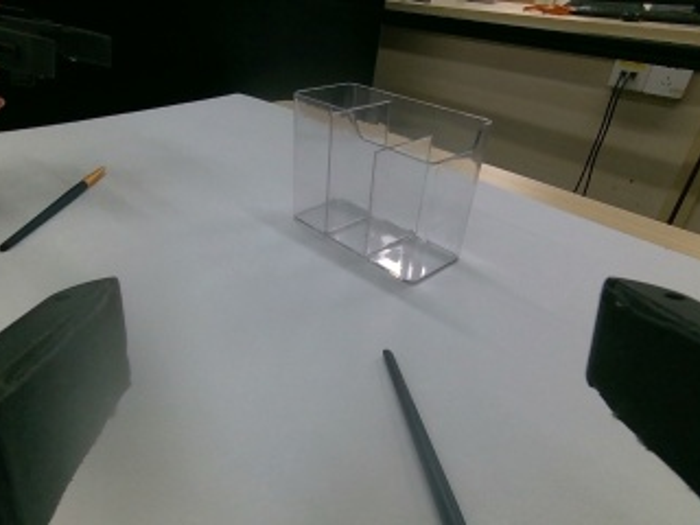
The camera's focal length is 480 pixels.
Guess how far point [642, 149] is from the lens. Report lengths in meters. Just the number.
1.36

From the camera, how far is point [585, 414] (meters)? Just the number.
0.24

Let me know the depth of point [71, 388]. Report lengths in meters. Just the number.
0.06

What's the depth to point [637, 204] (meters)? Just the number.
1.42

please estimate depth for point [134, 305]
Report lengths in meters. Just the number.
0.28

